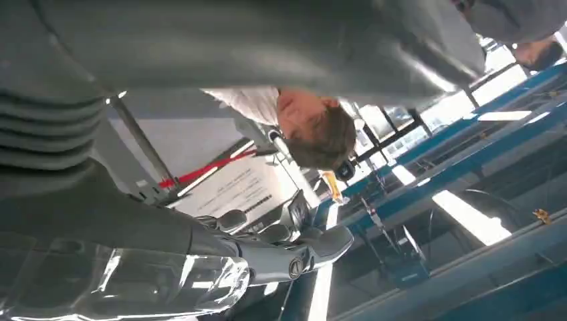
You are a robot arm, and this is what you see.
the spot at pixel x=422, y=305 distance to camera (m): 2.16
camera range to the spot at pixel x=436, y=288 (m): 2.13
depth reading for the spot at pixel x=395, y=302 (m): 2.20
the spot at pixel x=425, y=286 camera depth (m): 2.14
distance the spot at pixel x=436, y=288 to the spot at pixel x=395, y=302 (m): 0.32
